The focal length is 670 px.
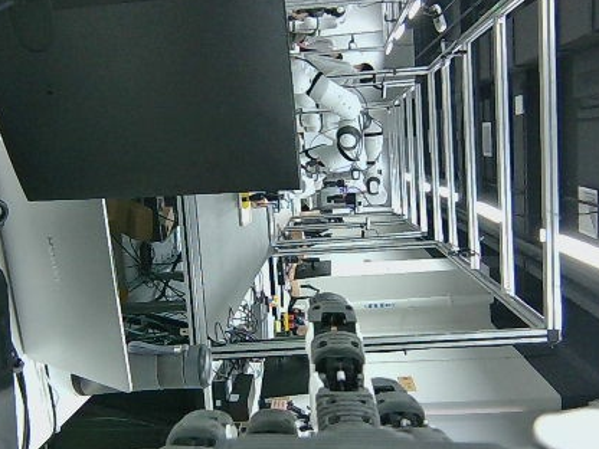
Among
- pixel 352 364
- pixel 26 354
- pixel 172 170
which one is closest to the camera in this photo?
pixel 352 364

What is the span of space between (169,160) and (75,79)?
0.400ft

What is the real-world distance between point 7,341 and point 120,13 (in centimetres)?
41.4

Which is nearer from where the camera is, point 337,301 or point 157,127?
point 337,301

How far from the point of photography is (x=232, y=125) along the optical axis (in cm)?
67.1

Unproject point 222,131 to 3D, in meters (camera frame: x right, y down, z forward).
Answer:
(-0.078, -0.094, 0.675)

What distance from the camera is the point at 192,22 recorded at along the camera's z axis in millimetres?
624

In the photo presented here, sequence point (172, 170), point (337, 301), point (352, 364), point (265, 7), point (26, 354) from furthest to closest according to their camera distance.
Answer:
point (26, 354) > point (172, 170) > point (265, 7) > point (337, 301) > point (352, 364)

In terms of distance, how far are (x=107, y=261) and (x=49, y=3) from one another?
0.971 feet

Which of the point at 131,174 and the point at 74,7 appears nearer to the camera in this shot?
the point at 74,7

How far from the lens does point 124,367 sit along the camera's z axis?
2.711 feet

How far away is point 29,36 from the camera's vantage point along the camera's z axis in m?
0.657

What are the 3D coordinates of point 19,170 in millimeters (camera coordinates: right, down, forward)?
(-311, -60, 733)

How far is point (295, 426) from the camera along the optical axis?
0.186m

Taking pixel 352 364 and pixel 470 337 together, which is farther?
pixel 470 337

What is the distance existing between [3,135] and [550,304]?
1.733 meters

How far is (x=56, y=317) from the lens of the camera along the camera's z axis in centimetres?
84.3

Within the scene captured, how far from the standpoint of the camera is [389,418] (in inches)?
8.03

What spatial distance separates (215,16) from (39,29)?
0.587ft

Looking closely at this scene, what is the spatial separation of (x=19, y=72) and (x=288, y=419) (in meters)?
0.602

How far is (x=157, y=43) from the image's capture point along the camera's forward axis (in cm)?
64.1

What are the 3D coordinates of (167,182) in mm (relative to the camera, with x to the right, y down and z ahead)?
(-141, -45, 713)

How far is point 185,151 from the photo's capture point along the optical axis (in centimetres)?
69.0
